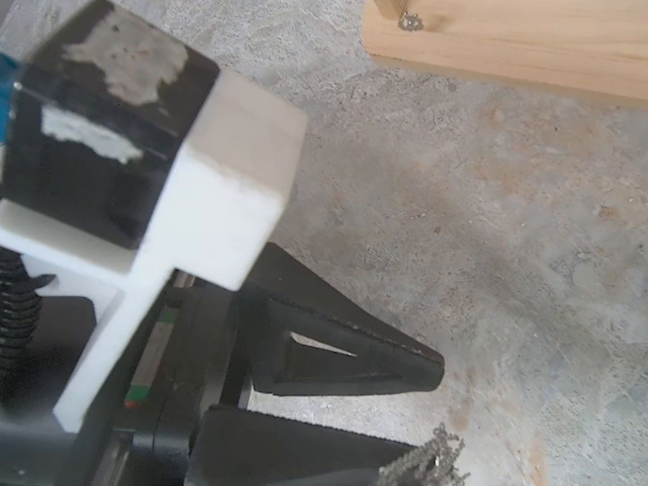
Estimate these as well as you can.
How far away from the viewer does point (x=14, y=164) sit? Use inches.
approximately 3.8 in
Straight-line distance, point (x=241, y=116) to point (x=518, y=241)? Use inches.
approximately 7.7 in
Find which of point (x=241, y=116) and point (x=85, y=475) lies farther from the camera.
point (x=85, y=475)
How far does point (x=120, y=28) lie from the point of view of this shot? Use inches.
approximately 4.0 in
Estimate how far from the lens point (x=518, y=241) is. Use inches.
approximately 9.9 in
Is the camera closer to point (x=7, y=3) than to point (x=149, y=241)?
nope
